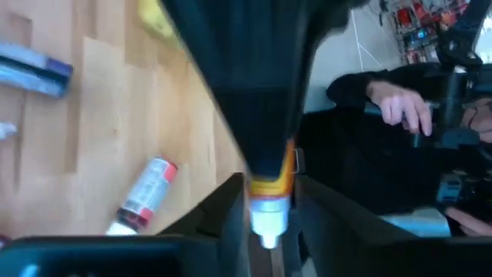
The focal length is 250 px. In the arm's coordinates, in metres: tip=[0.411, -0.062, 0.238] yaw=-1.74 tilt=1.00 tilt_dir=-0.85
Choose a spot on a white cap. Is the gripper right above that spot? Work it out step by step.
White cap: pixel (267, 219)
Where the gripper would land: (115, 213)
Error right in the image ~ -0.004 m
Error up in the image ~ -0.015 m
Image right, in the arm's axes = (cos(yaw), sin(yaw)) = (cos(-1.74), sin(-1.74)) = (-0.168, -0.986)
Image up, in the arm's axes = (-sin(yaw), cos(yaw)) = (0.986, -0.168)
Move = error right * image right + error up * image up = -0.004 * (-0.168, -0.986) + (-0.015) * (0.986, -0.168) = (-0.014, 0.006) m
New position = tip + move = (0.411, -0.062) + (-0.014, 0.006) = (0.397, -0.056) m
Length of the move = sqrt((-0.014)**2 + 0.006**2) = 0.015 m
Lined up (within 0.02 m)? 0.015 < 0.02, so yes
